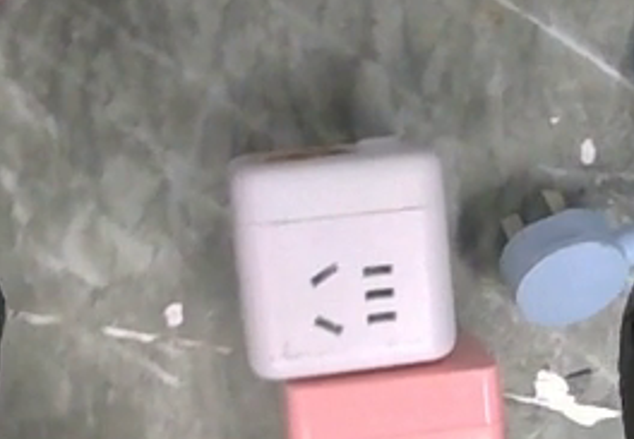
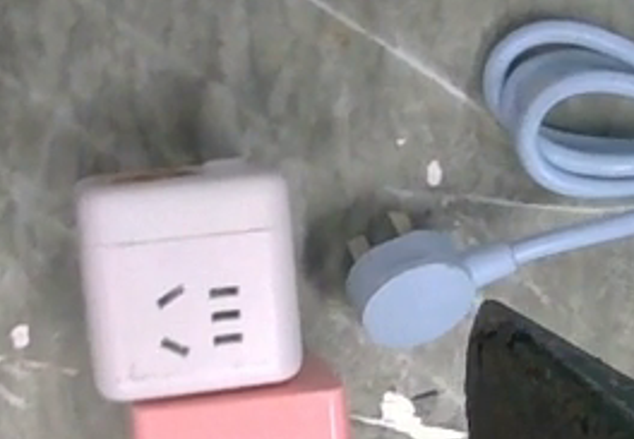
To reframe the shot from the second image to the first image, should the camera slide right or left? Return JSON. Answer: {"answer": "left"}
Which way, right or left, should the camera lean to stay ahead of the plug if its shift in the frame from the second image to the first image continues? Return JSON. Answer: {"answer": "right"}
